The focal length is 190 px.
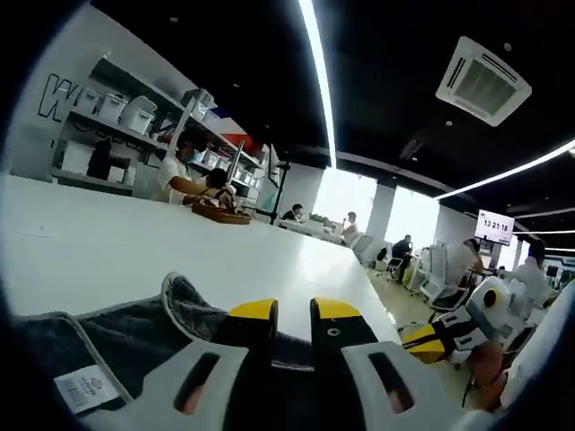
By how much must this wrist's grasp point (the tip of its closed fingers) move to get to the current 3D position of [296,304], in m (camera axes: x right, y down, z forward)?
(0.014, 0.105, 0.180)

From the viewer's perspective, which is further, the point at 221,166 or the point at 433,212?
the point at 433,212

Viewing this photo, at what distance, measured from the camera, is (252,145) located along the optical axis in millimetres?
4716

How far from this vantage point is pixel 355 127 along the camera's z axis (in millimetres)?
3458

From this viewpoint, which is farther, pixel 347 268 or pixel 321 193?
pixel 321 193

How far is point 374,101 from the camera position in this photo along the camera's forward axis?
245.9 cm

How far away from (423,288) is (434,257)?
0.343m

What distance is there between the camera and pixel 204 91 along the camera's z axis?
6.773 feet

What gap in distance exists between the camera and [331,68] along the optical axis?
203.1cm

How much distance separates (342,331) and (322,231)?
311.8cm

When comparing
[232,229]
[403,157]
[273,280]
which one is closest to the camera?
[273,280]

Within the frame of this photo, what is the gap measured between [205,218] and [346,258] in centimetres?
79.1

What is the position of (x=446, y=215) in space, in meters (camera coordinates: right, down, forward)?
(5.289, -0.009, 4.796)

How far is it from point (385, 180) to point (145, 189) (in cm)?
598.9

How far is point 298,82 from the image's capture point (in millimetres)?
2419

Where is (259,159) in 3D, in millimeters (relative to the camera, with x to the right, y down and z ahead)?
(-822, -1465, 4776)

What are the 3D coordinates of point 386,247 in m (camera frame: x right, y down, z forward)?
(2.908, 0.970, 5.157)

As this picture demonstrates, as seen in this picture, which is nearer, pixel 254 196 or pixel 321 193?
pixel 254 196

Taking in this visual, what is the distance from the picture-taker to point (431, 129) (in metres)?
2.378

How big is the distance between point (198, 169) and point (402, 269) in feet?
16.209

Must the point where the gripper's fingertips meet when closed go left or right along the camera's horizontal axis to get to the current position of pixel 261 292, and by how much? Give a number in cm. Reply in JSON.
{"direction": "left", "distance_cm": 4.9}

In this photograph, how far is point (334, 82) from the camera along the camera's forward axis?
2.310 meters

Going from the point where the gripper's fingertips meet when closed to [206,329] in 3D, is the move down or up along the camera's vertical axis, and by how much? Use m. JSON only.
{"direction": "down", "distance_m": 0.069}

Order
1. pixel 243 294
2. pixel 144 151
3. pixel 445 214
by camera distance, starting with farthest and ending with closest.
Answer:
pixel 445 214 → pixel 144 151 → pixel 243 294

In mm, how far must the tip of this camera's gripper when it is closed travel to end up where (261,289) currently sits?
230

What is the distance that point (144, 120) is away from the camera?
4.518 feet

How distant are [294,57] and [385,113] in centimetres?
179.0
